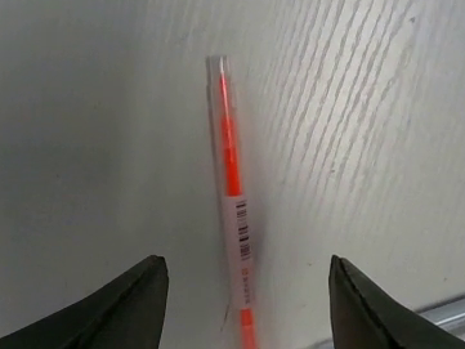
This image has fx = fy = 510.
[request] How far does the orange pen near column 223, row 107 sit to either side of the jaws, in centimetres? Roughly is fine.
[reply] left 1 cm
[request] How far forward until the jaws are level with the orange pen?
A: 7 cm
B: 14 cm
[reply] A
